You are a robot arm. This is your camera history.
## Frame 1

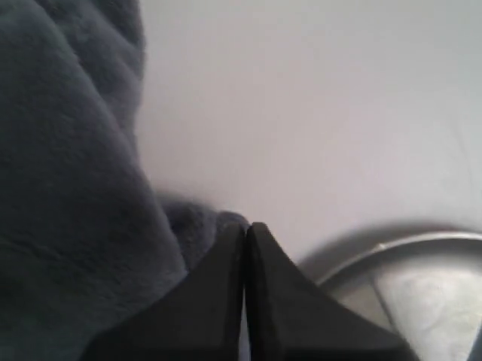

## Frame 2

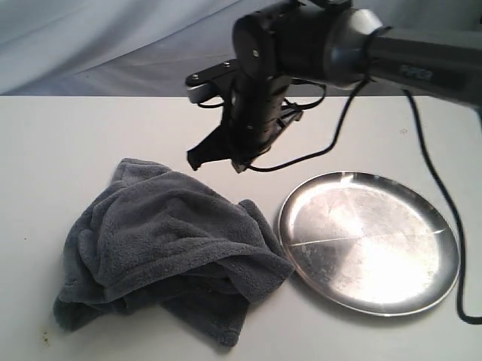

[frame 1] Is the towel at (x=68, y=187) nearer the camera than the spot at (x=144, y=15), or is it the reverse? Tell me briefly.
The towel at (x=68, y=187) is the nearer one.
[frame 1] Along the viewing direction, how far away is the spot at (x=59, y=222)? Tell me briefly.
Around 14.2 cm.
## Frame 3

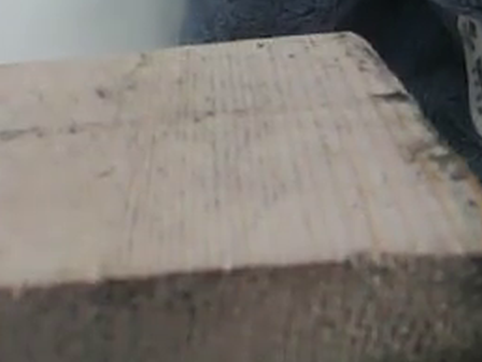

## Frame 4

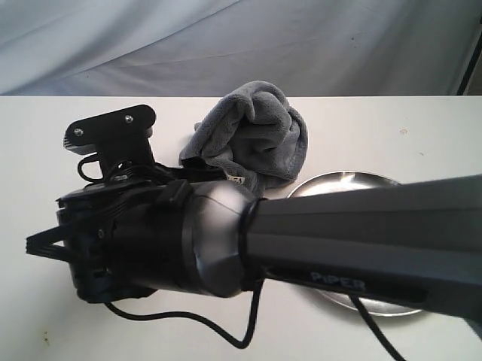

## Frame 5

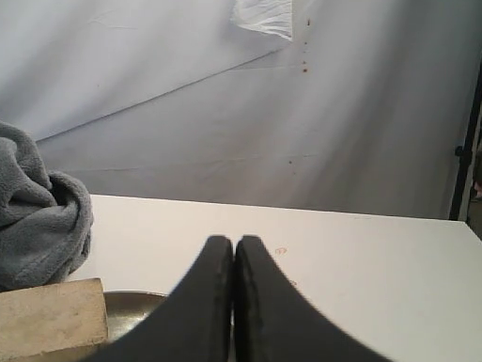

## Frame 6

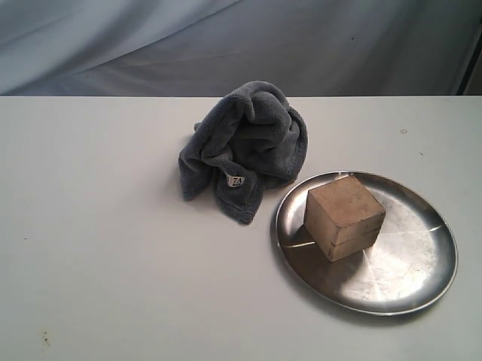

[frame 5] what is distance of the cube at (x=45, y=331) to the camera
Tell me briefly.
Roughly 31.9 cm from the viewpoint.
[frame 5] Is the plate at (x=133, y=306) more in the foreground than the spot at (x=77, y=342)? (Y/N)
N
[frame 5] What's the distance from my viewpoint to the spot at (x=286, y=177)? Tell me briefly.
It's about 129.7 cm away.
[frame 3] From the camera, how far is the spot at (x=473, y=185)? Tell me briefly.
The camera is 10.6 cm from the spot at (x=473, y=185).
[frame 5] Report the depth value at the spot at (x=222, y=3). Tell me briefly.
Somewhere near 112.1 cm.
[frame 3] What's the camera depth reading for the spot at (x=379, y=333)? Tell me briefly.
The depth is 9.8 cm.
